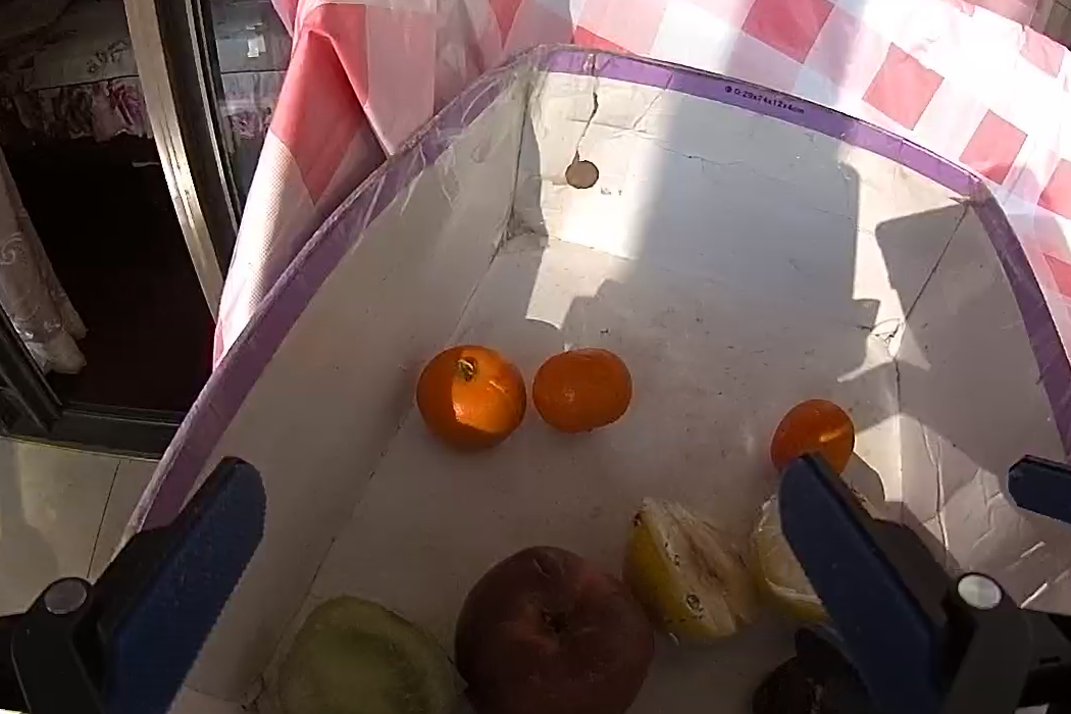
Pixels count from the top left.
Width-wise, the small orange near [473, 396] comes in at 0.043 m.
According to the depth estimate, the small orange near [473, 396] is 0.244 m from the camera.
